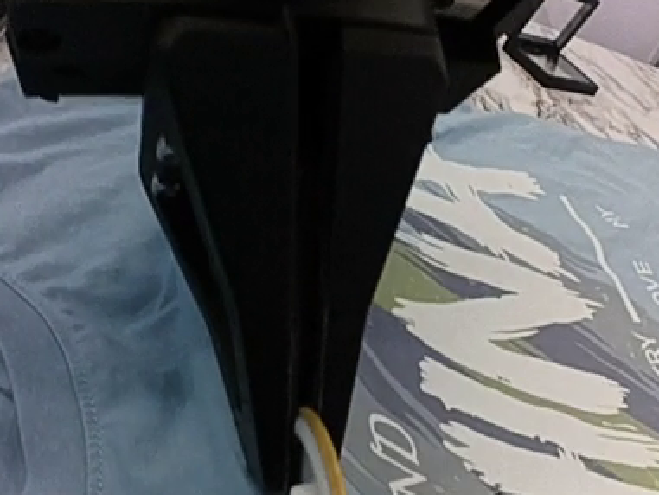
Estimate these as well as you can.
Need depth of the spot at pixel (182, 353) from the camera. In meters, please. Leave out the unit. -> 0.180
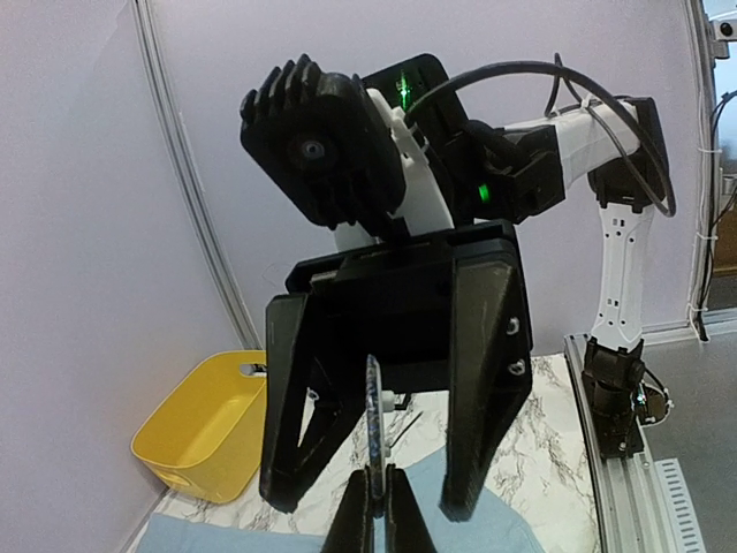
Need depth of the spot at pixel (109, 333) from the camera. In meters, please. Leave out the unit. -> 0.568
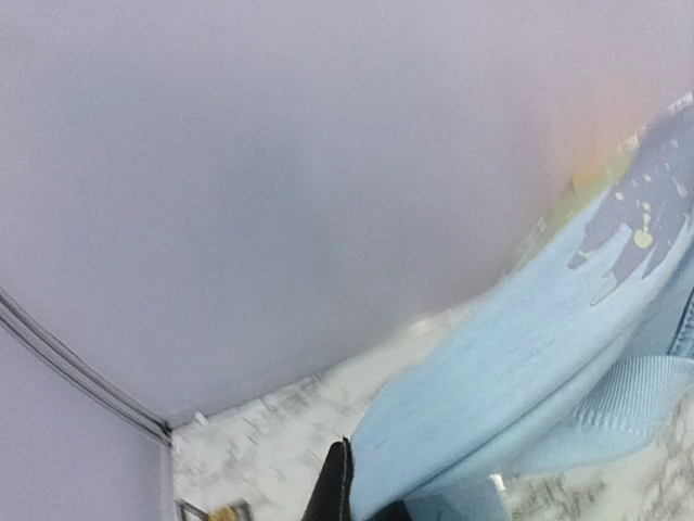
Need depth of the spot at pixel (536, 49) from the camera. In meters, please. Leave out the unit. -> 0.338
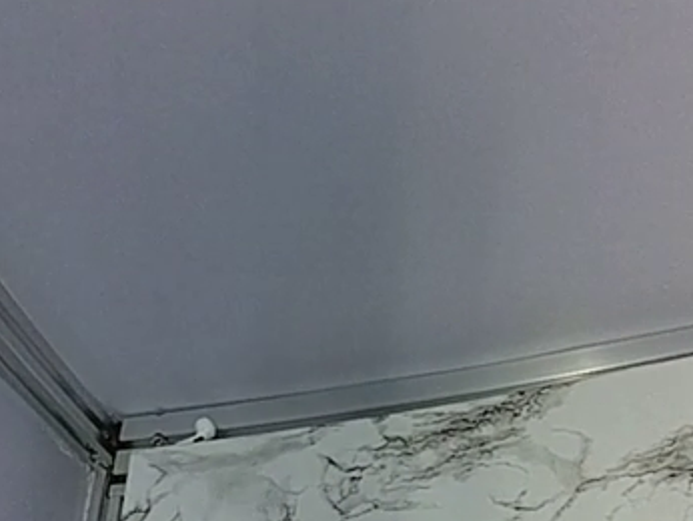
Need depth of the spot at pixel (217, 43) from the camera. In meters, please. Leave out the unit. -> 0.300
